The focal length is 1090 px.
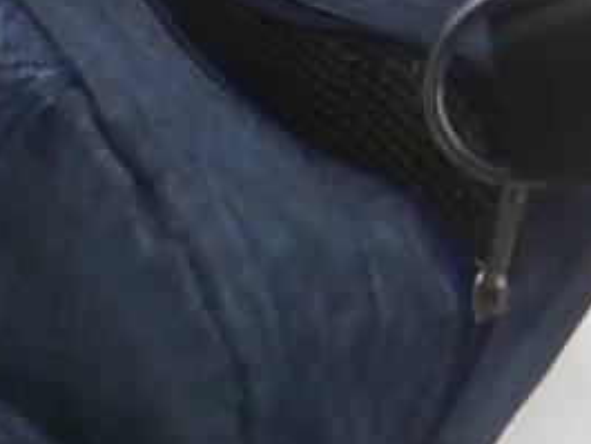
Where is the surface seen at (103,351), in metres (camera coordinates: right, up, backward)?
(-0.025, -0.017, -0.144)

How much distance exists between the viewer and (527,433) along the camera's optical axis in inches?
14.25

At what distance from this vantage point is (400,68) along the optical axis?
0.170 meters

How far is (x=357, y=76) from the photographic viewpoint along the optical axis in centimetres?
17.2

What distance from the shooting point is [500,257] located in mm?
168

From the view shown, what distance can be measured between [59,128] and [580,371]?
28.8 cm

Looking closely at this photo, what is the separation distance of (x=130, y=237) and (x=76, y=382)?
2.8 cm

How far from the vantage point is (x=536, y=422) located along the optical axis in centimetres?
36.6

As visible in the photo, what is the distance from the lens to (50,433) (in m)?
0.157

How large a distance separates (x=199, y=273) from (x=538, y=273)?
7.0cm

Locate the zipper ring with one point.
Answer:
(485, 76)

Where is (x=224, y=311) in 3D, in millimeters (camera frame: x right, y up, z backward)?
(-8, -11, -130)

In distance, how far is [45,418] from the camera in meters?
0.156

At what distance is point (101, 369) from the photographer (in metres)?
0.145
